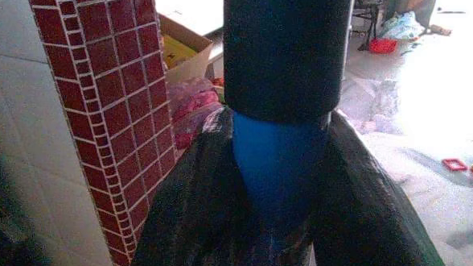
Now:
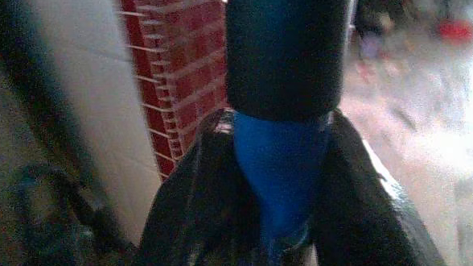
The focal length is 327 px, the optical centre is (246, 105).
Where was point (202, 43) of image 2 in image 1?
[130, 39]
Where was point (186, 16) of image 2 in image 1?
[108, 9]
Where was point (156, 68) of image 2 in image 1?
[80, 68]
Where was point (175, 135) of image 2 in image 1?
[105, 140]
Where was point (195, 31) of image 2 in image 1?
[120, 24]
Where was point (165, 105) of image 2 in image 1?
[91, 107]
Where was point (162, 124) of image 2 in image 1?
[88, 130]
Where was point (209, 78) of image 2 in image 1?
[141, 78]
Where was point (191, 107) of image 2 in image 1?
[121, 110]
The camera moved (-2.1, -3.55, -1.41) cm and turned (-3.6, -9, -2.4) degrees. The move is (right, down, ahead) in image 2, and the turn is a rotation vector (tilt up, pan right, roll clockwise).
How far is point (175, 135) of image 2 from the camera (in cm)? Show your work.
In image 1: (105, 140)
Lens distortion: small
With the camera's turn undone = (105, 140) rotated by (3.6, 9, 2.4) degrees = (162, 113)
Parallax in y = 113 - 135 = -22 px
Pixels from centre = 113 - 105 = 8 px
Depth = (focal length × move down - pixels from centre × move ahead) / parallax = (327 × (-3.55) - 8 × (-1.41)) / (-22) = (-1160.85 - (-11.28)) / (-22) = -1149.57 / (-22) = 52.3 cm
